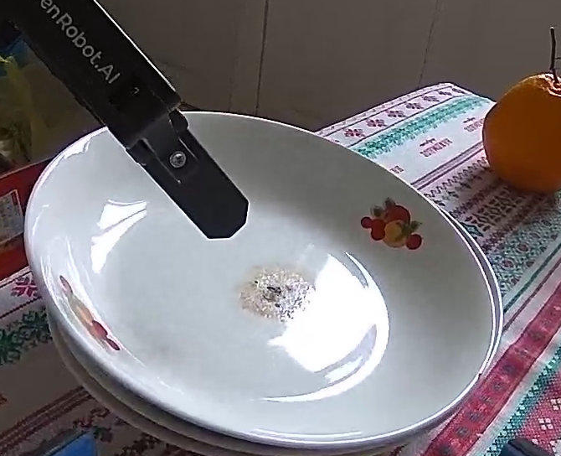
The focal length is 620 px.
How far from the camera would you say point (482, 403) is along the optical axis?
0.250 meters

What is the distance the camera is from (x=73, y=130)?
1649 millimetres

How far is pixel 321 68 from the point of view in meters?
1.292

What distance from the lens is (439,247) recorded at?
0.235 metres

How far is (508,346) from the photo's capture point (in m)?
0.282

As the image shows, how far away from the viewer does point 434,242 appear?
0.776ft

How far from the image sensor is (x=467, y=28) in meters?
1.060

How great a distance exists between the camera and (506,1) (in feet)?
3.255

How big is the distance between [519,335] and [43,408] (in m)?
0.221

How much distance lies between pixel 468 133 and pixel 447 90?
8.8 cm

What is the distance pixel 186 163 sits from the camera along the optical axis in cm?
19.1

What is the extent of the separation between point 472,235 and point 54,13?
0.906 ft

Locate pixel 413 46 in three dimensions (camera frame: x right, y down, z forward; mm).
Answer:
(249, -350, 1141)

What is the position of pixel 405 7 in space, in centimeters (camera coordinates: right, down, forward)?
(23.1, -42.1, 111.4)

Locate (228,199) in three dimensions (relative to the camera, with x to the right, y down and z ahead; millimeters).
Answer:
(-17, -9, 202)

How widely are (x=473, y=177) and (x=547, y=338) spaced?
0.160 meters
